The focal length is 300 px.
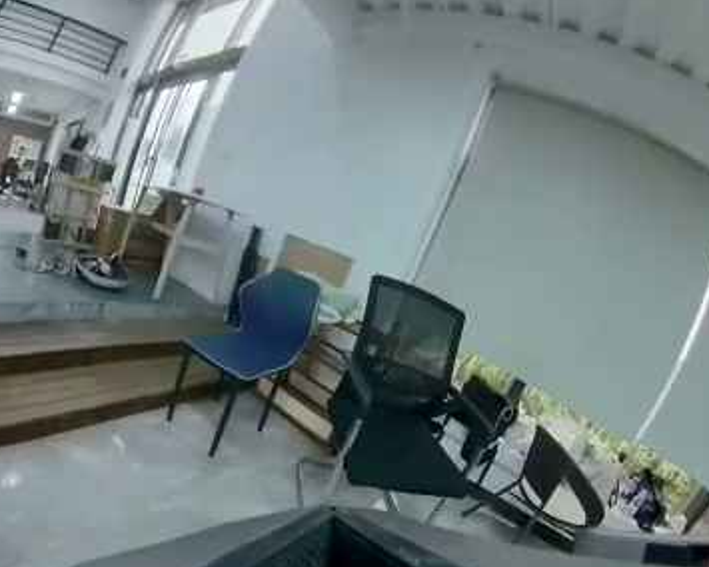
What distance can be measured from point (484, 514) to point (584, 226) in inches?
70.60

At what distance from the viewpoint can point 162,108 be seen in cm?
397.0

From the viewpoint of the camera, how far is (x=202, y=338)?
1246 millimetres

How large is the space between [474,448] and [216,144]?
3.271m

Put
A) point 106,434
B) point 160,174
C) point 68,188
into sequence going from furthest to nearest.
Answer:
point 160,174
point 68,188
point 106,434

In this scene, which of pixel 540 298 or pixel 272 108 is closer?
pixel 540 298

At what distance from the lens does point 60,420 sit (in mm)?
763

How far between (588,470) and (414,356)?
1235 mm

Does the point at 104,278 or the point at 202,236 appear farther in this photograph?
the point at 202,236

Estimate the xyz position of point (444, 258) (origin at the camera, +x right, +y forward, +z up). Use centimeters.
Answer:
(57.7, 197.5, 17.2)

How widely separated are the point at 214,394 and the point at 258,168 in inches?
73.33

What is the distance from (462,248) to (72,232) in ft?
11.063

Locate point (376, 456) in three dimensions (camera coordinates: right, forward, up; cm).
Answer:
(7.9, 85.1, -54.1)

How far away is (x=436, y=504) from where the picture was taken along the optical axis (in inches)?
51.05

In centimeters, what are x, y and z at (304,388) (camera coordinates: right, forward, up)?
(-31.6, 182.1, -66.1)

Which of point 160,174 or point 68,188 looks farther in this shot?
point 160,174

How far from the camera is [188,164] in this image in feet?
11.238

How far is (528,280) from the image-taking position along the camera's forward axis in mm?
1743

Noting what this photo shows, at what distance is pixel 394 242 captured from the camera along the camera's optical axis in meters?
1.942

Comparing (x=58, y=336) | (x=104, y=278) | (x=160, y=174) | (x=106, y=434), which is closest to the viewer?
(x=106, y=434)

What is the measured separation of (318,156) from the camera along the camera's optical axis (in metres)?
2.262

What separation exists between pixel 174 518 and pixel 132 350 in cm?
96.2

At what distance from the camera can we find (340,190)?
2.144 metres
